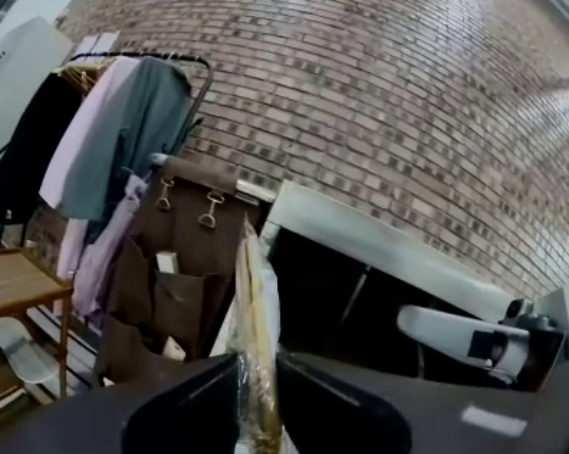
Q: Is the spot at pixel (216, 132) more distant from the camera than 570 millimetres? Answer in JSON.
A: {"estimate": true}
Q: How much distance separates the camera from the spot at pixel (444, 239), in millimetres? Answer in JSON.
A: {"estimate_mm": 886}
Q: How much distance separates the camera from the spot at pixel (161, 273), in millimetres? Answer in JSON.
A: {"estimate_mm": 331}
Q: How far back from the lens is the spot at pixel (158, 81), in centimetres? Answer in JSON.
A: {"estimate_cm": 56.1}
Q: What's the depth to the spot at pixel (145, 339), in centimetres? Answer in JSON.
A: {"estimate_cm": 35.9}
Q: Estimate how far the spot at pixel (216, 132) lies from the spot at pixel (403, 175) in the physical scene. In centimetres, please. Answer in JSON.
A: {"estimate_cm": 83.6}
